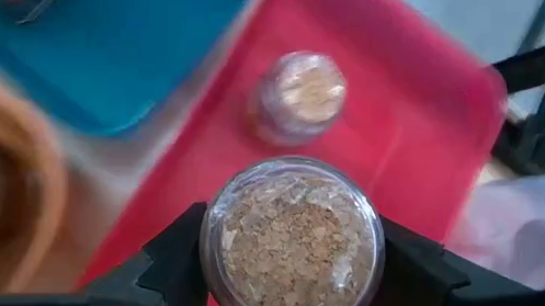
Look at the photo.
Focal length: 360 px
which one closer to camera, the red tray at [408, 124] or the small shaker at [292, 244]?
A: the red tray B: the small shaker
Answer: B: the small shaker
which one closer to camera, the spot at pixel [360, 142] or the matching shaker at [301, 93]?
A: the matching shaker at [301, 93] B: the spot at pixel [360, 142]
Answer: A: the matching shaker at [301, 93]
which one closer to camera, the spot at pixel [454, 89] or the spot at pixel [3, 76]?
A: the spot at pixel [3, 76] B: the spot at pixel [454, 89]
Answer: A: the spot at pixel [3, 76]
which one closer to camera, the spot at pixel [36, 42] or the spot at pixel [290, 180]?
A: the spot at pixel [290, 180] B: the spot at pixel [36, 42]
Answer: A: the spot at pixel [290, 180]
